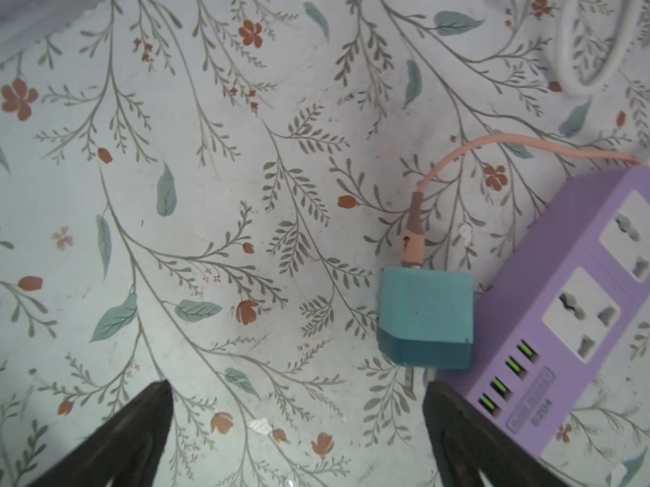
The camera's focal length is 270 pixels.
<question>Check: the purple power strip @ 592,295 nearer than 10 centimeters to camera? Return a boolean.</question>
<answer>False</answer>
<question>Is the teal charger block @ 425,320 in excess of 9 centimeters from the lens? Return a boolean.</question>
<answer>True</answer>
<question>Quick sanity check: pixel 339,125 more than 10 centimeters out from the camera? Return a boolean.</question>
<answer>True</answer>
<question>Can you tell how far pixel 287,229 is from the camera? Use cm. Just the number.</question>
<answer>14.9</answer>
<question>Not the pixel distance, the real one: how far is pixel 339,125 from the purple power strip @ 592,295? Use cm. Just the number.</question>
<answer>14.8</answer>
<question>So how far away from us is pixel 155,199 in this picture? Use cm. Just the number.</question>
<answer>13.7</answer>
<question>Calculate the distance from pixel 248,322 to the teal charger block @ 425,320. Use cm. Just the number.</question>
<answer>9.0</answer>
